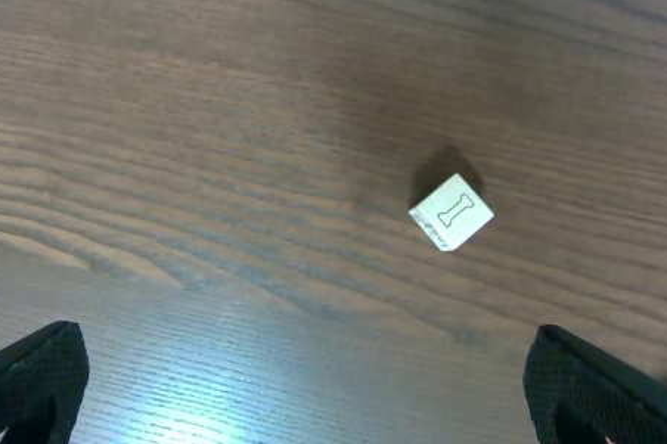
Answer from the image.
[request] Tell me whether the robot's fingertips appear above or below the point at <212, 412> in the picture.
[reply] The robot's fingertips appear above the point at <212, 412> in the picture.
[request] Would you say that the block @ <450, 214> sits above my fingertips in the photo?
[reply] Yes.
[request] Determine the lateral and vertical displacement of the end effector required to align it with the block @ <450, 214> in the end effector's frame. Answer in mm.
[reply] Go 80 mm right and 58 mm down.
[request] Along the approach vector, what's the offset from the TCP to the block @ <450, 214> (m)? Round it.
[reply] Around 0.15 m forward.
